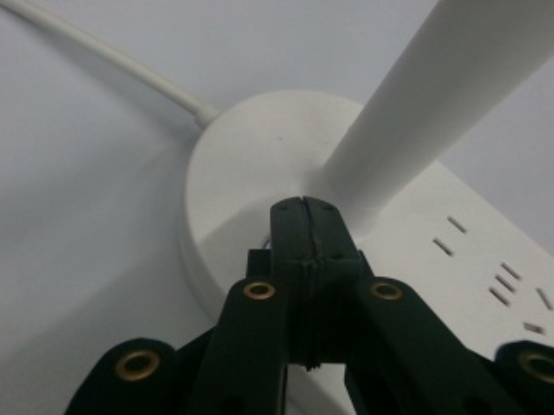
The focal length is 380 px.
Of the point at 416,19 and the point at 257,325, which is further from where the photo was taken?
the point at 416,19

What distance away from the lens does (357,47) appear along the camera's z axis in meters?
0.219

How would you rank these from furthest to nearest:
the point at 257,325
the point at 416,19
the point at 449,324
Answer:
the point at 416,19, the point at 449,324, the point at 257,325

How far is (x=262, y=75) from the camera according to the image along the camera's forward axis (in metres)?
0.188

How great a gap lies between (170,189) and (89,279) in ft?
0.143

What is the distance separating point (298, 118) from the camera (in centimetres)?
13.9

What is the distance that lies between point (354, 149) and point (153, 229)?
0.078 m

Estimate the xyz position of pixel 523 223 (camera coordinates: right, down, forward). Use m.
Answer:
(0.123, 0.008, 0.190)

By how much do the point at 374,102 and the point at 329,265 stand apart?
4.0 centimetres

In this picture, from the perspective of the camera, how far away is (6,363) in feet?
0.346

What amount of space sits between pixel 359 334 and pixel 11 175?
0.130 metres

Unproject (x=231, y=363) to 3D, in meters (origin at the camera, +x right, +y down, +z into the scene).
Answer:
(-0.007, 0.023, 0.054)

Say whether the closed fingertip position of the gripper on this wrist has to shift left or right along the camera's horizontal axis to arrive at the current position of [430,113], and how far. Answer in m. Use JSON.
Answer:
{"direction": "right", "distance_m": 0.025}

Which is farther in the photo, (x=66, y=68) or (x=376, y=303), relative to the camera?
(x=66, y=68)

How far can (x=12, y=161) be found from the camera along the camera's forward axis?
0.133m

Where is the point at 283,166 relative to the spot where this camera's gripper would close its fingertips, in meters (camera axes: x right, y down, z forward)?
(-0.004, -0.021, 0.013)

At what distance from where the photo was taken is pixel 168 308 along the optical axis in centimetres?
12.5

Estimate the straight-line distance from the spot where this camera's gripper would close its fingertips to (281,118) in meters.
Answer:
0.046

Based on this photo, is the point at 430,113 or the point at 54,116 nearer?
the point at 430,113

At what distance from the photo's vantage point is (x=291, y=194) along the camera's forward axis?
4.83 inches

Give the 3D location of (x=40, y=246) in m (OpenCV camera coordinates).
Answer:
(-0.079, 0.013, 0.123)

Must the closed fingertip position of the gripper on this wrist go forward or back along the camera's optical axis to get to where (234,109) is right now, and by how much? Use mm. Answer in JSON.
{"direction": "forward", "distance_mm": 20}

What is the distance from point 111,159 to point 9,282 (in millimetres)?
55

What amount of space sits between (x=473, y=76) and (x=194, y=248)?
0.260 ft

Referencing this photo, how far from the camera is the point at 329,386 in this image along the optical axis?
0.274ft

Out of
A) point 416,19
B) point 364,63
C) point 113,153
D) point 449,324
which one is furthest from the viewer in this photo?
point 416,19

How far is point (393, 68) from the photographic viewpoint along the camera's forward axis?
0.083 meters
